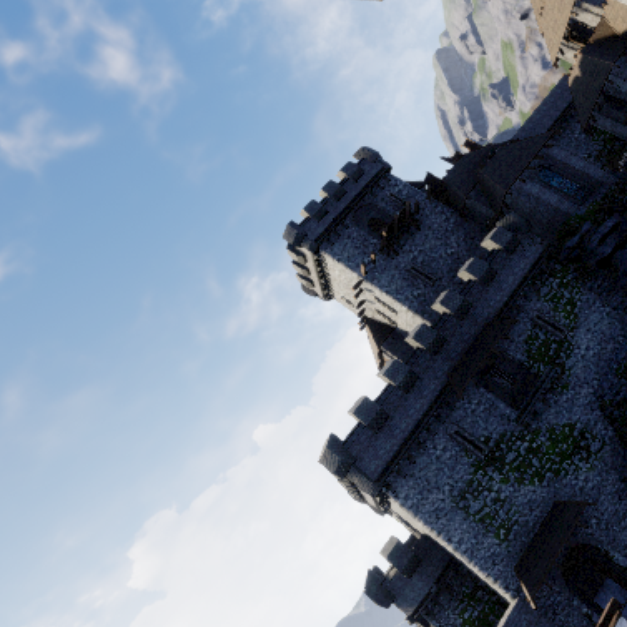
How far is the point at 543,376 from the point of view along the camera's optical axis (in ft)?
104

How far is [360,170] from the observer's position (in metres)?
46.0

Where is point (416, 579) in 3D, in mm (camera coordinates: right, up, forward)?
(6511, -16168, 33249)

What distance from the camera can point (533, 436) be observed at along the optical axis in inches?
1219

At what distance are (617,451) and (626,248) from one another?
514 inches

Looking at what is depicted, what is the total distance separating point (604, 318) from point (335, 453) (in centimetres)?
1912

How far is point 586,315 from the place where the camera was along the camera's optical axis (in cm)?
3324

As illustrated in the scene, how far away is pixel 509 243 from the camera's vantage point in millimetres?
35061

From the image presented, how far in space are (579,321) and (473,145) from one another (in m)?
23.4

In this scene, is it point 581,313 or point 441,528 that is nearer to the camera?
point 441,528

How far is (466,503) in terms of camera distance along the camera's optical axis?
30184 millimetres

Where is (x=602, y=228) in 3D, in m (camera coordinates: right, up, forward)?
(19.29, 5.66, 33.55)

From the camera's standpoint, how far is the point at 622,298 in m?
33.0

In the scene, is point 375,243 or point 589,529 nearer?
point 589,529

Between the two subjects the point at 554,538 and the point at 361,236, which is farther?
the point at 361,236

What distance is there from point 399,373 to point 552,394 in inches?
367

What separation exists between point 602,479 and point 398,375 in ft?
42.1

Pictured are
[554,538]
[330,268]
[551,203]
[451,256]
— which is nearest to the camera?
[554,538]

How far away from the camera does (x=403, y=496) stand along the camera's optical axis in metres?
30.9

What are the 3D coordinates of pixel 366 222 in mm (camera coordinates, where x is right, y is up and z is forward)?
(4793, 7965, 45067)

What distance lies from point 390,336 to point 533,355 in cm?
1602

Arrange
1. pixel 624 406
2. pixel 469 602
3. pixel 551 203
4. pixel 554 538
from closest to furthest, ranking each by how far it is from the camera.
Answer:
pixel 554 538 → pixel 624 406 → pixel 469 602 → pixel 551 203

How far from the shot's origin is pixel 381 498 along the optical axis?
32274 millimetres
